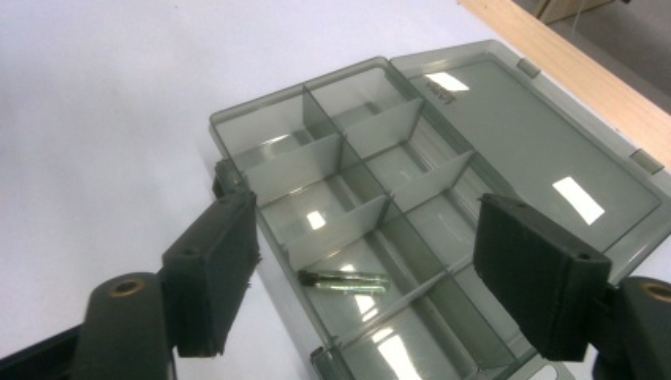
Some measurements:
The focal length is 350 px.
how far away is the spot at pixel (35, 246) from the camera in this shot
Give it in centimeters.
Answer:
19.8 cm
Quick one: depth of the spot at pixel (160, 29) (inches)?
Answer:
12.1 in
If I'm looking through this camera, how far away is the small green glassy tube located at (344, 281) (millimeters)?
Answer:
198 mm
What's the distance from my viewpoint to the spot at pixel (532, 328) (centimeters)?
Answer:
7.5 cm
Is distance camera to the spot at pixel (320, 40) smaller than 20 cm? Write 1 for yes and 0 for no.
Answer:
0
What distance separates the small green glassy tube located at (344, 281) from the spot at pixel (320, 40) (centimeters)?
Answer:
22.3 cm
